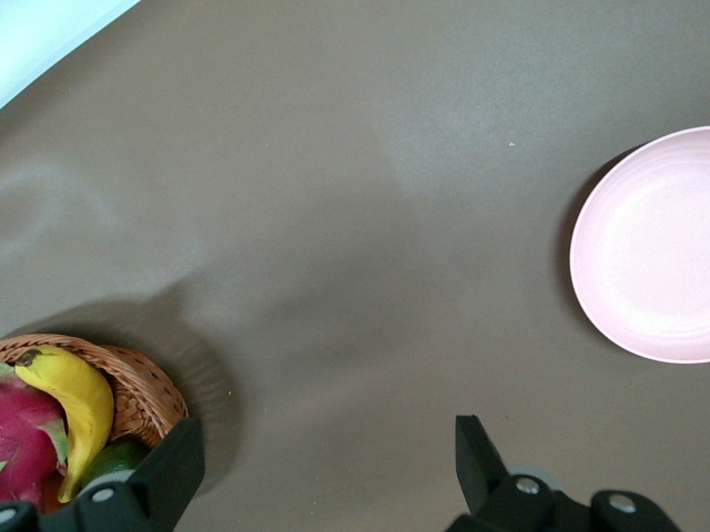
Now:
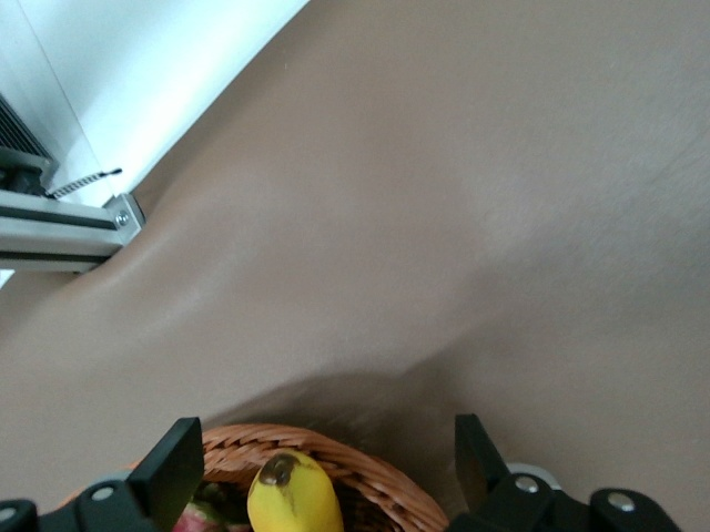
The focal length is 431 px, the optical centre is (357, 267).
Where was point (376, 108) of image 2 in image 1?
[133, 134]
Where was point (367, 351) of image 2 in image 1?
[129, 289]
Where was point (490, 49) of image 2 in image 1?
[204, 112]
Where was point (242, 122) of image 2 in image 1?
[36, 119]
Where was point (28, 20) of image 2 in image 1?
out of view
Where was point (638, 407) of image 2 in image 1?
[266, 329]
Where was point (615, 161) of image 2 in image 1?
[265, 199]
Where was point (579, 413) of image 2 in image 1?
[240, 331]
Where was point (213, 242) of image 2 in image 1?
[19, 206]
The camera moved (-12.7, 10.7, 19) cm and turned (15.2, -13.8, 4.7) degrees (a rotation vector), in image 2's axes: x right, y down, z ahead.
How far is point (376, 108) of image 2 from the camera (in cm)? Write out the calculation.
Same point in image 1: (133, 134)
Lens distortion: small
Without the rotation = (133, 134) rotated by (-15.2, 13.8, -4.7) degrees = (254, 271)
Disparity in y = 271 - 108 = 163 px
Pixels from centre = 271 - 267 = 4 px
Depth = (focal length * move down - pixels from centre * move ahead) / disparity = (431 * 10.7 - 4 * 19) / 163 = (4611.7 - 76) / 163 = 4535.7 / 163 = 27.8 cm
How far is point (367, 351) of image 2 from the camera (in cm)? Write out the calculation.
Same point in image 1: (129, 289)
Lens distortion: small
Without the rotation = (129, 289) rotated by (-15.2, 13.8, -4.7) degrees = (248, 415)
Disparity in x = 248 - 367 = -119 px
Pixels from centre = 248 - 357 = -109 px
Depth = (focal length * move right - pixels from centre * move ahead) / disparity = (431 * (-12.7) - (-109) * 19) / (-119) = (-5473.7 - (-2071)) / (-119) = -3402.7 / (-119) = 28.6 cm
